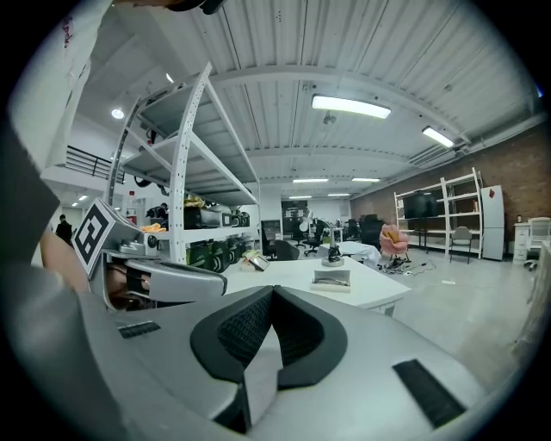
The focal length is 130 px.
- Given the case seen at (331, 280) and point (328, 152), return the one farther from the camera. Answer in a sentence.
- Point (328, 152) is further.
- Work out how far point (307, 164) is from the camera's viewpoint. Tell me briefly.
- 3.80 meters.
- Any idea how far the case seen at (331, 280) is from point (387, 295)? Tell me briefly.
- Estimated: 0.24 meters.
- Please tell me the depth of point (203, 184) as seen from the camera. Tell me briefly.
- Estimated at 1.08 meters.
